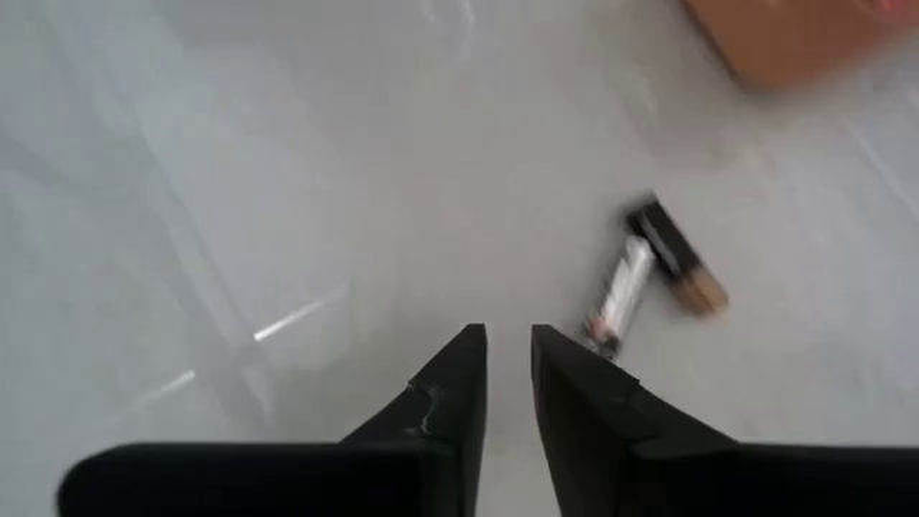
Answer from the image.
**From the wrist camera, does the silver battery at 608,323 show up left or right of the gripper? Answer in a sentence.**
With respect to the fingers, the silver battery at 608,323 is located on the right.

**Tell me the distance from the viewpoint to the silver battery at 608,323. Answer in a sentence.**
The depth at the silver battery at 608,323 is 162 mm.

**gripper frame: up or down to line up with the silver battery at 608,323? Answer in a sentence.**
To aim directly at the silver battery at 608,323, the end effector must shift, in its own frame, down.

